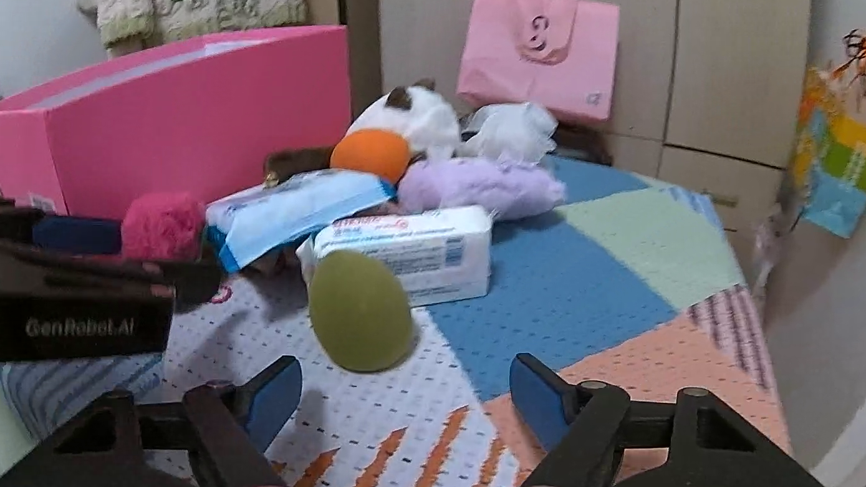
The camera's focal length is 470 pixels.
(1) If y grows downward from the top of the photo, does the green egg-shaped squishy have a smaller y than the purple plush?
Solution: No.
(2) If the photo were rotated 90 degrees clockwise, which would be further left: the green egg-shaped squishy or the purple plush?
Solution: The green egg-shaped squishy.
